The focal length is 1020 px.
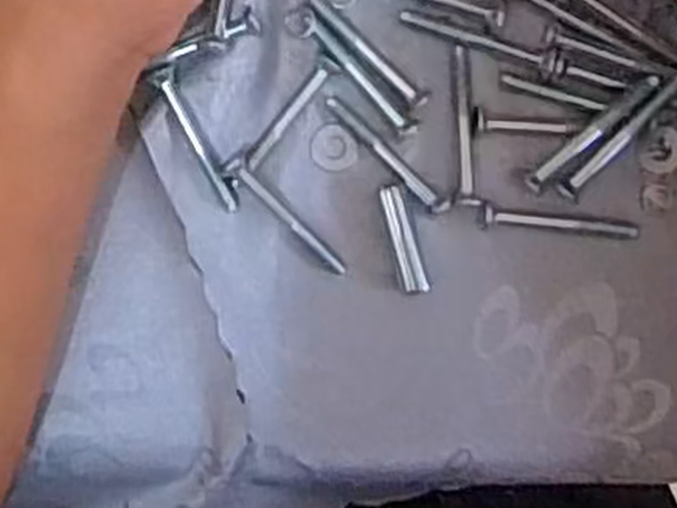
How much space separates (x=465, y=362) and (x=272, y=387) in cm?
7.0

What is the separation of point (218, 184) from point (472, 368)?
0.113 meters

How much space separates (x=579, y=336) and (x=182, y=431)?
14.8 centimetres

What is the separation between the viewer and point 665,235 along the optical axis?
1.212 ft

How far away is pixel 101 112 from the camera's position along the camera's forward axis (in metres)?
0.290

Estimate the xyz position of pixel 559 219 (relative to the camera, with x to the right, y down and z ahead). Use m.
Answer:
(0.078, -0.012, 0.364)

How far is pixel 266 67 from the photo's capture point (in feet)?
1.166

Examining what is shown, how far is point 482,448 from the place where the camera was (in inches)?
14.84

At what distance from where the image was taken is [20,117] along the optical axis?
0.273m

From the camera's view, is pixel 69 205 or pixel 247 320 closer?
pixel 69 205

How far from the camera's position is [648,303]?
37.3 cm

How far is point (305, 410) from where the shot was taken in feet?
1.215

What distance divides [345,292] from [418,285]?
2.6cm

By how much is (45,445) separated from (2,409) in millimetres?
53

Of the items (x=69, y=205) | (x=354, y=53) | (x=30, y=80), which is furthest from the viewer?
(x=354, y=53)

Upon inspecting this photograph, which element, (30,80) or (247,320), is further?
(247,320)

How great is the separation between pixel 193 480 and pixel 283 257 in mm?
88

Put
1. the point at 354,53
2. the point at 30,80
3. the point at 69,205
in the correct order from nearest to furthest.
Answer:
the point at 30,80 < the point at 69,205 < the point at 354,53

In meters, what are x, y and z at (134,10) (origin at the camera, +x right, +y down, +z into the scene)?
(-0.054, -0.064, 0.262)

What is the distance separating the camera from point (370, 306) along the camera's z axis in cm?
36.8

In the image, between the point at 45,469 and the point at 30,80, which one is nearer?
the point at 30,80

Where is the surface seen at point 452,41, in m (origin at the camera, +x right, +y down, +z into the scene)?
(0.040, -0.075, 0.358)

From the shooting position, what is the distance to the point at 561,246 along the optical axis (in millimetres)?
367
